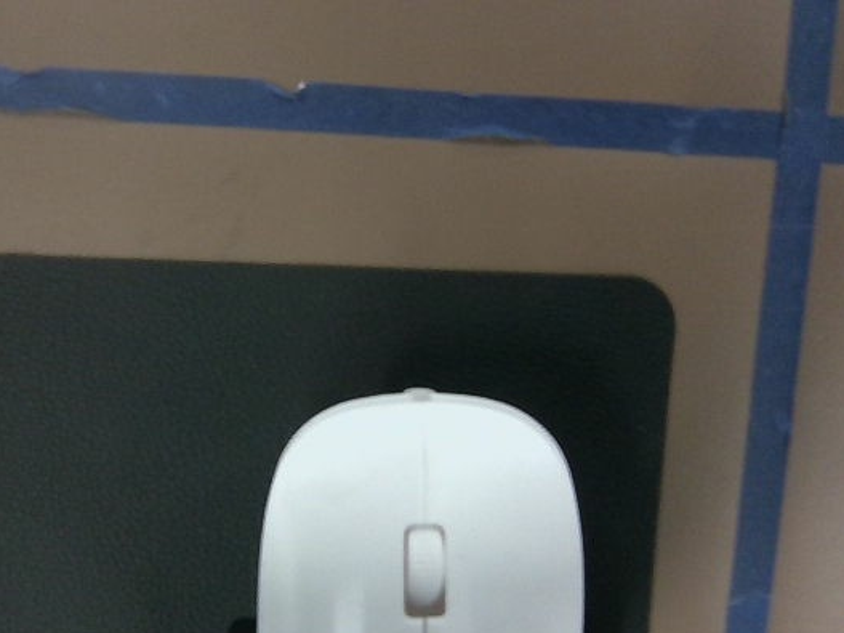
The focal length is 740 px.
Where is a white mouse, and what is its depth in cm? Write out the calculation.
Position in the image: (422, 608)
Opposite edges: (260, 579), (582, 579)
Span in the image = 582 − 260 = 322 px
Actual span ≈ 5.8 cm
Depth = focal length × actual span / span in the image = 740 × 5.8 / 322 = 13.3 cm
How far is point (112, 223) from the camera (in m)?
0.157
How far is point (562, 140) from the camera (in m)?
0.158
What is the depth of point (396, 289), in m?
0.161
